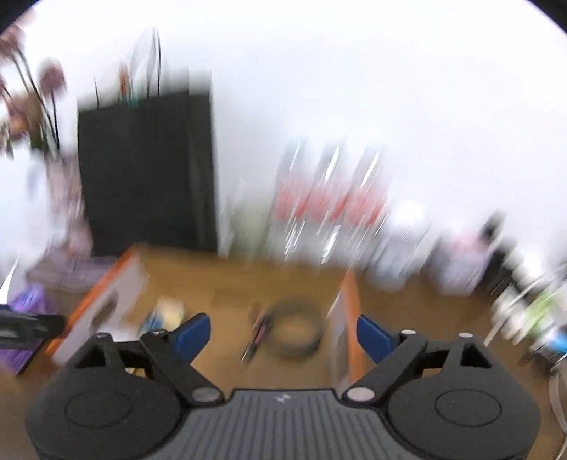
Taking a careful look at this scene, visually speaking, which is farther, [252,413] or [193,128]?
[193,128]

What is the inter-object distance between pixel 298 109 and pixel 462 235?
1.387 ft

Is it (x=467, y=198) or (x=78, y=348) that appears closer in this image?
(x=78, y=348)

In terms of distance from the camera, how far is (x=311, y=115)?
15.68 inches

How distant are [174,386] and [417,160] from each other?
492mm

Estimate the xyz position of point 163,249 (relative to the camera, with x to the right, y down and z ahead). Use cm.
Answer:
(-21.2, -1.0, 42.5)

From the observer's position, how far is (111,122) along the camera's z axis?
1.059 feet

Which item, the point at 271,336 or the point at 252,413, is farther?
the point at 271,336

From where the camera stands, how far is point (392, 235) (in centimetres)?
42.3

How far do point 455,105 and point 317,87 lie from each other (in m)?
0.257

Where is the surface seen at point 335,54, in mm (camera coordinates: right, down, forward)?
(84, -334, 337)

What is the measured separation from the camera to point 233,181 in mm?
474

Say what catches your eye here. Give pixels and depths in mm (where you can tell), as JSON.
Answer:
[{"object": "tall black bag", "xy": [142, 170], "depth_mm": 359}, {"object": "coiled black cable", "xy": [298, 334]}]

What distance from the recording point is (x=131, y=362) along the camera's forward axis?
0.077 metres

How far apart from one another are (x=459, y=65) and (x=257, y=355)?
23.21 inches

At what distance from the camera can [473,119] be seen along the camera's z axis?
350 millimetres

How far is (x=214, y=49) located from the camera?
344 millimetres

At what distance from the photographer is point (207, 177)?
0.419 meters
